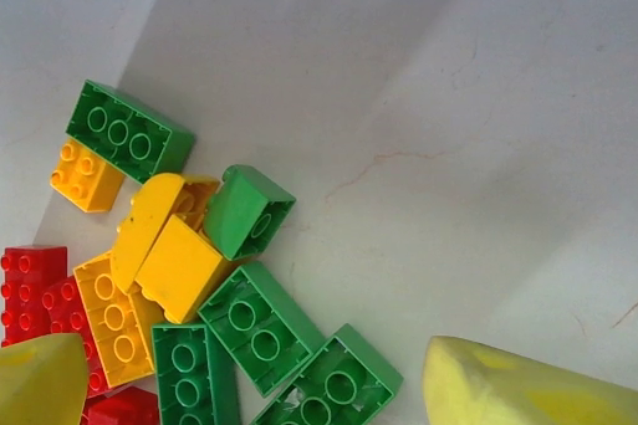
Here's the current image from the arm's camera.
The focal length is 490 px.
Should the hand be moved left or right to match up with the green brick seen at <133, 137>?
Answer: left
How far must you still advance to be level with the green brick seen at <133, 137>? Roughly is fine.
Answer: 157 mm
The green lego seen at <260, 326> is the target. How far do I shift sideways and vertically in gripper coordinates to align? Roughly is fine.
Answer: 3 mm to the right; 81 mm down
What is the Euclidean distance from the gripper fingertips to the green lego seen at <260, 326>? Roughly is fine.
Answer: 126 mm
